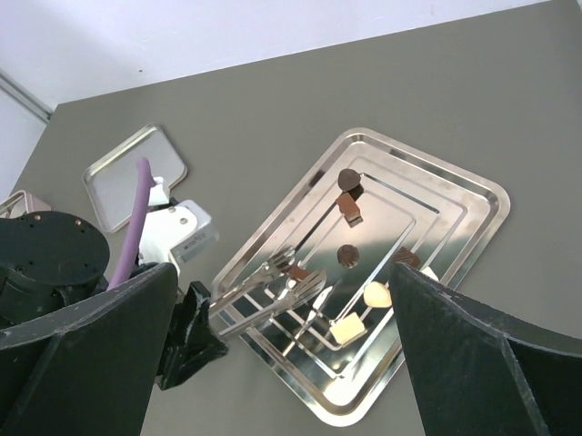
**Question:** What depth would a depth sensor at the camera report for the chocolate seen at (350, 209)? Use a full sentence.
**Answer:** By my estimate, the chocolate seen at (350, 209) is 0.482 m from the camera.

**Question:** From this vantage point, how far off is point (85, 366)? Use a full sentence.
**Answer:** Point (85, 366) has a depth from the camera of 0.082 m.

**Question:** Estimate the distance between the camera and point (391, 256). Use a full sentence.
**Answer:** Measured from the camera, point (391, 256) is 0.450 m away.

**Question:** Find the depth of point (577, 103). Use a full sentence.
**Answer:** From where the picture was taken, point (577, 103) is about 0.466 m away.

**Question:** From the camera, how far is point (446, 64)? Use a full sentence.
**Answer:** The camera sees point (446, 64) at a depth of 0.568 m.

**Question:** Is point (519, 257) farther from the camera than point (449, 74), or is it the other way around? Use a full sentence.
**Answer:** Of the two, point (519, 257) and point (449, 74), the farther is point (449, 74).

